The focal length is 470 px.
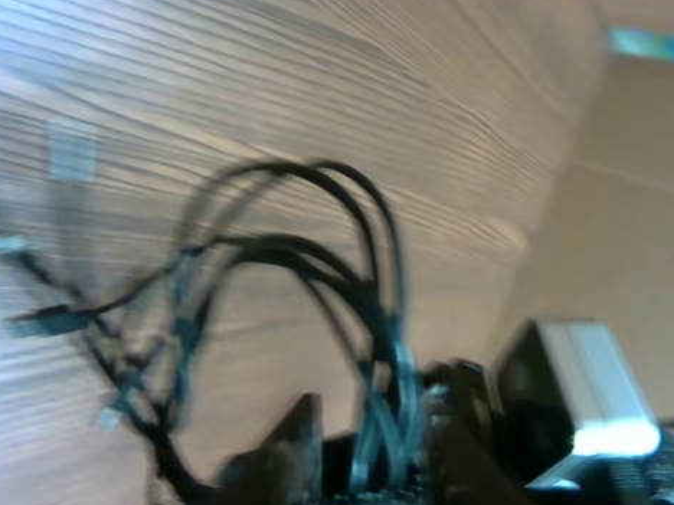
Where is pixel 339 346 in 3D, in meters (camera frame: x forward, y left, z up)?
(0.580, -0.004, -0.115)

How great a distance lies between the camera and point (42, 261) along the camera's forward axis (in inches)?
12.30

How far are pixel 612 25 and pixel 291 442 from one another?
3.115 feet

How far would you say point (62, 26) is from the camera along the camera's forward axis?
27.3 centimetres

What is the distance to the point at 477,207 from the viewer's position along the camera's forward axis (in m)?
0.70

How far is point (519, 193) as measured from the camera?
31.08 inches

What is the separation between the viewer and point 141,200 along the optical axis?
34.1 centimetres

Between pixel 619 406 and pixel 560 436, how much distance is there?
0.02 meters

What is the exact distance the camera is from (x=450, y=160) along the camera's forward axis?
59.5 centimetres

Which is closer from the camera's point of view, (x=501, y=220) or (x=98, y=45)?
(x=98, y=45)

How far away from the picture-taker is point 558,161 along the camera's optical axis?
2.821ft

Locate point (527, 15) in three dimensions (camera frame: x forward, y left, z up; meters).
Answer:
(0.596, -0.253, 0.315)

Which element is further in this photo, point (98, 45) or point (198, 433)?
point (198, 433)

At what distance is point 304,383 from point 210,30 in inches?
15.25

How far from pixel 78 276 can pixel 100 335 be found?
0.05 m

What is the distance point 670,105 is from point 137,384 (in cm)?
92.3

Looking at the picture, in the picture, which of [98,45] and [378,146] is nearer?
[98,45]

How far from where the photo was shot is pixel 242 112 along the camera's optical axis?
0.37 meters

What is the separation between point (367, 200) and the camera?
0.51 m

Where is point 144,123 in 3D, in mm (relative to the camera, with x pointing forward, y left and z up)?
(322, 127, 86)

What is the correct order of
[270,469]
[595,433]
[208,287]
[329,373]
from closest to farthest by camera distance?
[270,469], [595,433], [208,287], [329,373]

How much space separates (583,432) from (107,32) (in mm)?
317

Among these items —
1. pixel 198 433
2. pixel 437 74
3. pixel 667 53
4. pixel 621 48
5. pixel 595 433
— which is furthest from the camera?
pixel 621 48
